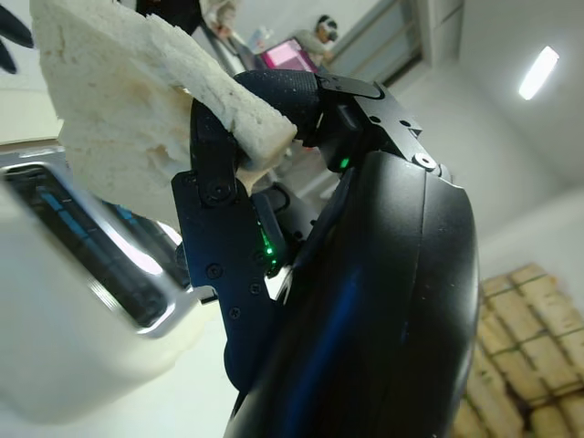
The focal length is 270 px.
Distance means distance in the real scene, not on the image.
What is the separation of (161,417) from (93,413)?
0.221ft

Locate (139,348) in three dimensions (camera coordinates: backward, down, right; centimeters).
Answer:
(-16.8, 8.2, -8.8)

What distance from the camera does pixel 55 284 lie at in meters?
0.16

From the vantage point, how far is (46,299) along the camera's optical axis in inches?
6.60

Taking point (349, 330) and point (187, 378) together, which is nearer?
point (349, 330)

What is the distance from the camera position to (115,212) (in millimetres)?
193

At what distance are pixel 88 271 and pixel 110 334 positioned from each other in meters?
0.04

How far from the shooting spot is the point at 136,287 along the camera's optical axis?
0.18 m

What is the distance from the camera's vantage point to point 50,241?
0.16m

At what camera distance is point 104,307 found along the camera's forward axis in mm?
162

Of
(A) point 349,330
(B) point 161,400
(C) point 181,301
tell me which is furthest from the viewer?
(B) point 161,400

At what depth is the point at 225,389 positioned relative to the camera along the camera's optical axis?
351 millimetres

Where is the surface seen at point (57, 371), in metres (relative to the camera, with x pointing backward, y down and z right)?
(-0.188, 0.110, -0.158)

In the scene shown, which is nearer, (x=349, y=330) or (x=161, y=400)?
(x=349, y=330)

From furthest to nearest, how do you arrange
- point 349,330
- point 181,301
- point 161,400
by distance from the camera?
point 161,400
point 181,301
point 349,330

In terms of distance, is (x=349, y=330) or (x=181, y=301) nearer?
(x=349, y=330)

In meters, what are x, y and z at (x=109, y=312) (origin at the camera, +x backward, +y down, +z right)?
(-0.162, 0.058, -0.102)

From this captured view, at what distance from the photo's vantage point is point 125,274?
178 mm

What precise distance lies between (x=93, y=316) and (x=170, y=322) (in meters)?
0.04

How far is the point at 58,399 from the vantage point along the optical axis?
200 millimetres

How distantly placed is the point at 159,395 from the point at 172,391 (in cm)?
1.5
